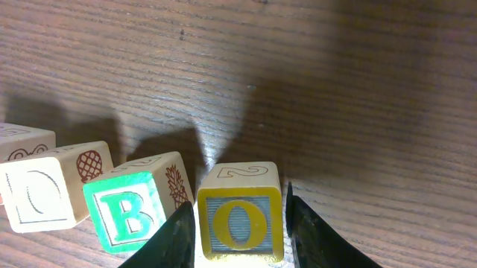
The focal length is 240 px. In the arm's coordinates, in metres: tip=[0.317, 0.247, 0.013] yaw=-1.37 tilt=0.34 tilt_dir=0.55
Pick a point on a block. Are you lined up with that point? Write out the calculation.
Block: at (136, 194)
Where the gripper would land: (235, 221)
Error right in the image ≈ -0.035 m
Error up in the image ≈ 0.012 m
Image right, in the arm's axes = (cos(yaw), sin(yaw)) = (cos(-1.37), sin(-1.37)) = (0.199, -0.980)
Image up, in the arm's axes = (-sin(yaw), cos(yaw)) = (0.980, 0.199)
Move = error right × image right + error up × image up = -0.035 × (0.199, -0.980) + 0.012 × (0.980, 0.199) = (0.005, 0.037) m
Target = tip + move = (0.317, 0.247) + (0.005, 0.037) = (0.322, 0.284) m
Length of the move = √(0.005² + 0.037²) = 0.037 m
Lined up (within 0.02 m)? 0.037 ≥ 0.02, so no
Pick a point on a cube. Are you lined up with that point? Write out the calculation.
Cube: at (239, 194)
Where the gripper would land: (235, 221)
Error right in the image ≈ 0.003 m
Error up in the image ≈ 0.015 m
Image right, in the arm's axes = (cos(yaw), sin(yaw)) = (cos(-1.37), sin(-1.37)) = (0.199, -0.980)
Image up, in the arm's axes = (-sin(yaw), cos(yaw)) = (0.980, 0.199)
Move = error right × image right + error up × image up = 0.003 × (0.199, -0.980) + 0.015 × (0.980, 0.199) = (0.015, 0.000) m
Target = tip + move = (0.317, 0.247) + (0.015, 0.000) = (0.332, 0.247) m
Length of the move = √(0.015² + 0.000²) = 0.015 m
Lined up (within 0.02 m)? 0.015 < 0.02, so yes
